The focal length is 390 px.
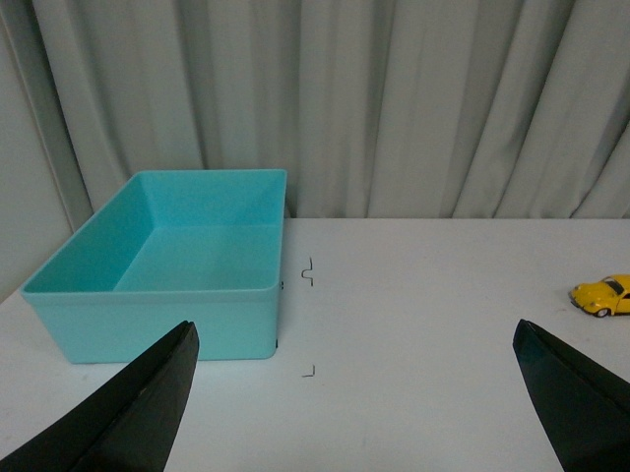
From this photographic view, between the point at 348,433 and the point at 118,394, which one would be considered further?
the point at 348,433

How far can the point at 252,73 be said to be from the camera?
0.535m

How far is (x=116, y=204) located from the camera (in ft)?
1.755

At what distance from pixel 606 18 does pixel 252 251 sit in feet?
1.848

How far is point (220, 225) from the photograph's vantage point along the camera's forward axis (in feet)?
2.129

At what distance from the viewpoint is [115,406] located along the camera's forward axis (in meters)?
0.069

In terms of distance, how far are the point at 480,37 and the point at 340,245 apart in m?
0.350

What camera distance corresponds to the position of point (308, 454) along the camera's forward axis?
0.332 meters

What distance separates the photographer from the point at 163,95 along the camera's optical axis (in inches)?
21.23

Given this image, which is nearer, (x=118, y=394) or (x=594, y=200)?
(x=118, y=394)

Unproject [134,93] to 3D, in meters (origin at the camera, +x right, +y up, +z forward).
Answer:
(-0.253, 0.208, 0.548)

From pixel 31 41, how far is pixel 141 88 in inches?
5.64

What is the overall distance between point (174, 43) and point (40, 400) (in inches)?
17.31

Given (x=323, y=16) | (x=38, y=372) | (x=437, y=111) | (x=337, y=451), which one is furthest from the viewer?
(x=437, y=111)

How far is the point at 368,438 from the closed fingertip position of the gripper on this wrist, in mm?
291

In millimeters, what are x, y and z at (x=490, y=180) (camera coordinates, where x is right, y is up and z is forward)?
(285, 99, 633)

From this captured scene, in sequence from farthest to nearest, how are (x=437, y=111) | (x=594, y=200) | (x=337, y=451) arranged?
(x=594, y=200) → (x=437, y=111) → (x=337, y=451)

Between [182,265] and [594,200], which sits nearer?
[182,265]

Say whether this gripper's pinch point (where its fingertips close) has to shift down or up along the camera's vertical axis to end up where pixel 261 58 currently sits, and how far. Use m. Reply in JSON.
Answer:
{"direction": "up", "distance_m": 0.269}

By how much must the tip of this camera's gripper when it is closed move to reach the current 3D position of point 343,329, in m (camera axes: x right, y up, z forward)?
(0.024, -0.082, 0.358)

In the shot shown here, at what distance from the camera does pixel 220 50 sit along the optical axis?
0.515m

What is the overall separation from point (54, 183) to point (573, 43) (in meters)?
0.752

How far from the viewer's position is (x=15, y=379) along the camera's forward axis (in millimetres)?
396

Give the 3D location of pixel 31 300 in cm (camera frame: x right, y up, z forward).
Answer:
(-25.4, -5.3, 35.0)

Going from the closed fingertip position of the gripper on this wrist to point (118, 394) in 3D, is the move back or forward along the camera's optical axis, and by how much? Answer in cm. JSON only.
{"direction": "back", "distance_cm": 3.0}

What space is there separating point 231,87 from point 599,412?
0.553m

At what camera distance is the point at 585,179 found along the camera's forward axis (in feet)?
2.098
